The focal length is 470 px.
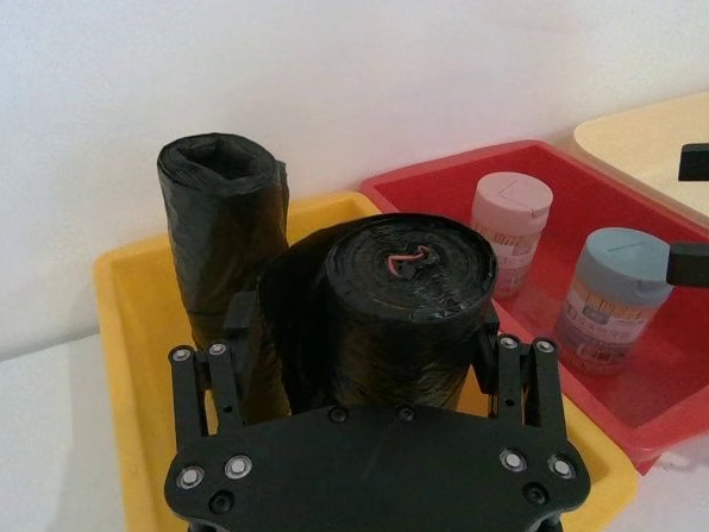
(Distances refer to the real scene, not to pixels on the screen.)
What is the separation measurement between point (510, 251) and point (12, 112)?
0.997ft

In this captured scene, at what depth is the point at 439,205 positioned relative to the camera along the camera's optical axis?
15.39 inches

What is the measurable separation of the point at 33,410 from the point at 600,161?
1.428 ft

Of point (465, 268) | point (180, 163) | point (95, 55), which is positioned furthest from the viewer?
point (95, 55)

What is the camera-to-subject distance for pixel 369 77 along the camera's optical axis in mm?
314

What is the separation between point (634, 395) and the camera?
11.59 inches

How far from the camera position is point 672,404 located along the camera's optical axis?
0.290 meters

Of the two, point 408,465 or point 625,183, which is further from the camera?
point 625,183

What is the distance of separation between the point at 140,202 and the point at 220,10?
117 millimetres

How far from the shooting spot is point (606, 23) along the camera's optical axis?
1.329 feet

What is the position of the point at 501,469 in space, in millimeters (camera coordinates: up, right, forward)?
(-45, 32, 103)

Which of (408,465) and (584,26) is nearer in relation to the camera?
(408,465)

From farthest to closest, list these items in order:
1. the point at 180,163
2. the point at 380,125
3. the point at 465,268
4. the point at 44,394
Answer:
1. the point at 380,125
2. the point at 44,394
3. the point at 180,163
4. the point at 465,268

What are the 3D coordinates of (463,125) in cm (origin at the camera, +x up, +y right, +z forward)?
(11.4, 8.8, 38.1)

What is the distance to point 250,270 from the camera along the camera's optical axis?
0.183 meters

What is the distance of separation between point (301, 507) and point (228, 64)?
0.795 ft

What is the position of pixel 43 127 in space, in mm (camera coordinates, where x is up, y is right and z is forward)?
(70, -157, 231)

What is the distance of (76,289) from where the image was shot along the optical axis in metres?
0.282

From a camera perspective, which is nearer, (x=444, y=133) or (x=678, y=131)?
(x=444, y=133)

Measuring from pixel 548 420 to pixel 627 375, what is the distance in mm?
220

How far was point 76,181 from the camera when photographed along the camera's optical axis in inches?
9.91

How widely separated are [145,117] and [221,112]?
43mm

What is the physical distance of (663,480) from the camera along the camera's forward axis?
10.05 inches
